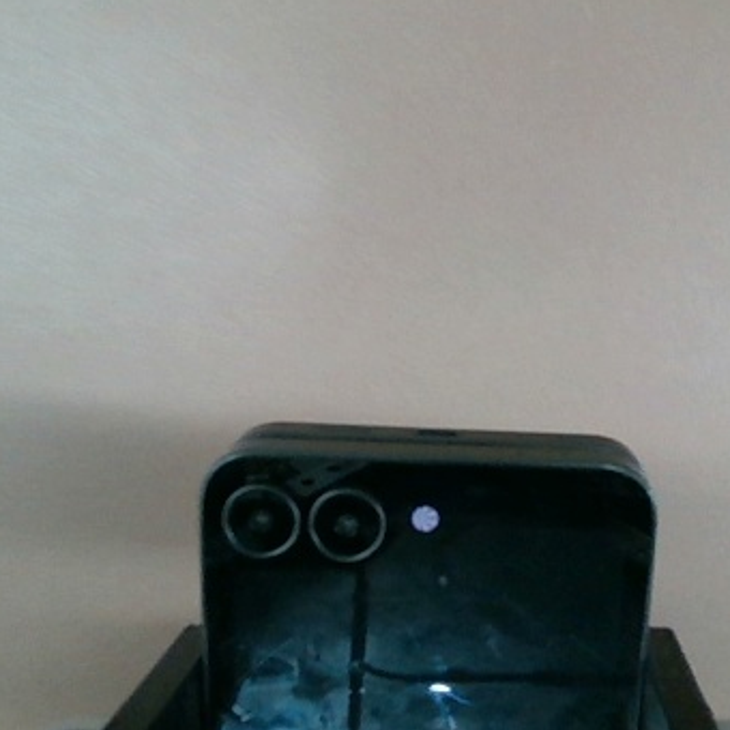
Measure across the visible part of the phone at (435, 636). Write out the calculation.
Real size ~ 7.3 cm
Edge pixels: (207, 636), (645, 636)
Size in pixels = 645 - 207 = 438 px
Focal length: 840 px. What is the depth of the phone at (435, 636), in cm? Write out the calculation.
Depth = focal length * real size / size in pixels = 840 * 7.3 / 438 = 14.0 cm
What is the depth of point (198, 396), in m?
0.223
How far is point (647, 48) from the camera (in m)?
0.258
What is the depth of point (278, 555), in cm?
13.5
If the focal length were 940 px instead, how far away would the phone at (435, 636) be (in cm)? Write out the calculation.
Depth = focal length * real size / size in pixels = 940 * 7.3 / 438 = 15.7 cm
